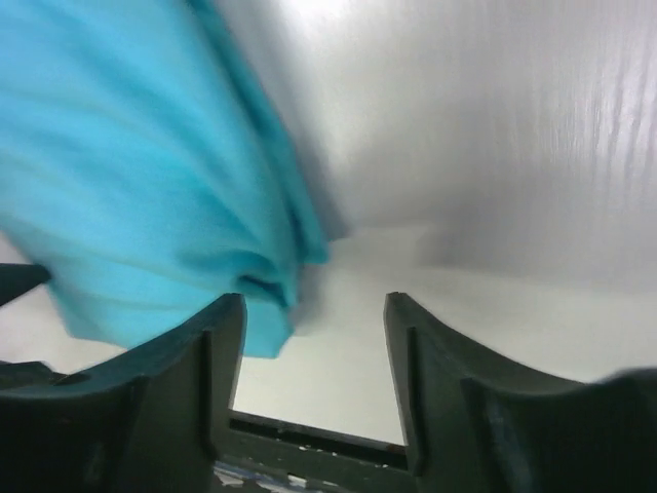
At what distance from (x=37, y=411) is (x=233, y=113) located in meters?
0.11

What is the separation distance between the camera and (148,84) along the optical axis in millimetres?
130

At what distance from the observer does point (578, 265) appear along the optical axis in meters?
0.13

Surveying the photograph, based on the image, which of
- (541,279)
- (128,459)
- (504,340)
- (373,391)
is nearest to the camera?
(128,459)

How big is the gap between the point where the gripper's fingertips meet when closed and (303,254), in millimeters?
27

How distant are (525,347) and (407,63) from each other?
0.12m

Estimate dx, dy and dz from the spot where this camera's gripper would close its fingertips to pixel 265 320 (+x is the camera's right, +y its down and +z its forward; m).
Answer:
(-0.023, 0.013, 0.031)

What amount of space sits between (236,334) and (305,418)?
0.15 m

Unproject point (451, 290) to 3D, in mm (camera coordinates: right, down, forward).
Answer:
(46, 16, 156)

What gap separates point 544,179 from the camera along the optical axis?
120mm

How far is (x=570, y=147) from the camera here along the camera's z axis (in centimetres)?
11.3

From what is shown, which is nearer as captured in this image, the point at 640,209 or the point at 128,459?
the point at 128,459

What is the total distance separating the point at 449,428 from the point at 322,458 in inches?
9.34

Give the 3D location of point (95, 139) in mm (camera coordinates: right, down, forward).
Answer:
(-91, -42, 155)

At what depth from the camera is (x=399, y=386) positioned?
4.90 inches

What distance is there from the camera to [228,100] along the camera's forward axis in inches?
5.11

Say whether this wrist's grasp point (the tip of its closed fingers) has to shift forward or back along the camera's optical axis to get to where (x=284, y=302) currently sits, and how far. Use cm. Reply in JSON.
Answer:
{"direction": "forward", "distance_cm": 2.5}

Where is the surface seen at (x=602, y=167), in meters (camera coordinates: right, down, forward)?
(0.077, -0.023, 0.113)

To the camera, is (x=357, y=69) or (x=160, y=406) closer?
(x=160, y=406)

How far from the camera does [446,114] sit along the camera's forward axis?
0.12 m

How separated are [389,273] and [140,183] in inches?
4.13

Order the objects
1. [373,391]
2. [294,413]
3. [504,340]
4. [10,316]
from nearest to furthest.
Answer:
[504,340]
[373,391]
[294,413]
[10,316]

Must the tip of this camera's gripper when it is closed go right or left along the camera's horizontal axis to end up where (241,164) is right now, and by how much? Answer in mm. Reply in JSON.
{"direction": "left", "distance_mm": 24}

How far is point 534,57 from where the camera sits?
0.343ft

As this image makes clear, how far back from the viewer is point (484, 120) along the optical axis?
118 mm

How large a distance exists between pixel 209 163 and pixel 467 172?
0.09 m
